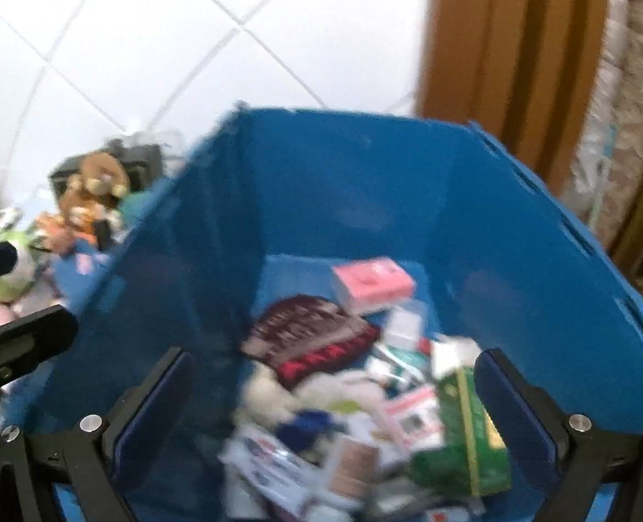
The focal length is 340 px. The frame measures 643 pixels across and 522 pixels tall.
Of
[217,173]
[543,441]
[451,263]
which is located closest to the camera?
[543,441]

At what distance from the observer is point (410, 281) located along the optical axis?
0.546 meters

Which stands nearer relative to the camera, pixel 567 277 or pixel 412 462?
pixel 567 277

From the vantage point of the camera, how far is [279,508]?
0.283m

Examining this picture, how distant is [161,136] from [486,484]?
96.1 centimetres

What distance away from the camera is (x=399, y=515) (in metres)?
0.277

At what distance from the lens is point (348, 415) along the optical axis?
366 millimetres

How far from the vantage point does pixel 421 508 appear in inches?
11.16

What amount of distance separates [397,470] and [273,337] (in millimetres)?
230

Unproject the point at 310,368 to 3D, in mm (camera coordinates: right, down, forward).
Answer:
(-14, 130, 393)

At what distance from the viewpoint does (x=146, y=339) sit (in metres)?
0.217

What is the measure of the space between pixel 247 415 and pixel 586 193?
3.213ft

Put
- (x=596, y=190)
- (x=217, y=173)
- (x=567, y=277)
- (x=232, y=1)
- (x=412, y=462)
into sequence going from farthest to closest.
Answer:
(x=596, y=190) → (x=232, y=1) → (x=217, y=173) → (x=412, y=462) → (x=567, y=277)

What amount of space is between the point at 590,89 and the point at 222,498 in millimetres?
1128

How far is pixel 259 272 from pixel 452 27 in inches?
25.81

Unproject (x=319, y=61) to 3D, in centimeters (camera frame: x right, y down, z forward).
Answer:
(-0.9, -47.3, 70.2)

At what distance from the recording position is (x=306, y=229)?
0.632m

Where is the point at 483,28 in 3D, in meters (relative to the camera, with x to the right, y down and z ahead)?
(0.350, -0.509, 0.546)

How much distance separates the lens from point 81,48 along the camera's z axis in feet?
1.928

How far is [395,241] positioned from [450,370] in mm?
317

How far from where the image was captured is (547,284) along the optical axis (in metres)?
0.285

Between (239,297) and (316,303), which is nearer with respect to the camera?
(239,297)
